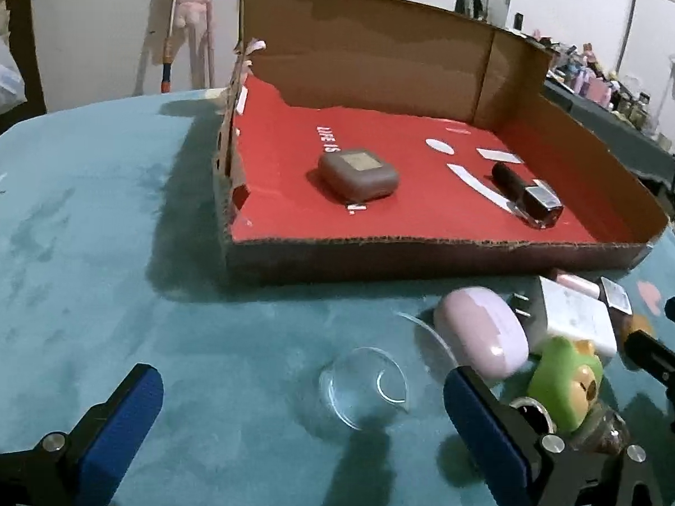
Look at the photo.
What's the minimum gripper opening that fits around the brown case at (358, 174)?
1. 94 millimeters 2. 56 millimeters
2
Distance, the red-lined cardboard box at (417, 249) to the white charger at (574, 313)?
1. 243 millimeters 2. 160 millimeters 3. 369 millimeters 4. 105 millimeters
4
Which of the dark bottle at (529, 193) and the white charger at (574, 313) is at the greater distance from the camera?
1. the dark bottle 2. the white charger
1
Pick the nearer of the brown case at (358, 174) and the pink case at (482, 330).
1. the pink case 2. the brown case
1
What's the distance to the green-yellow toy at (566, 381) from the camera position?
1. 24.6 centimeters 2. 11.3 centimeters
2
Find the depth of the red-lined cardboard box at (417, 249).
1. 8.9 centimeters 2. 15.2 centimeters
2
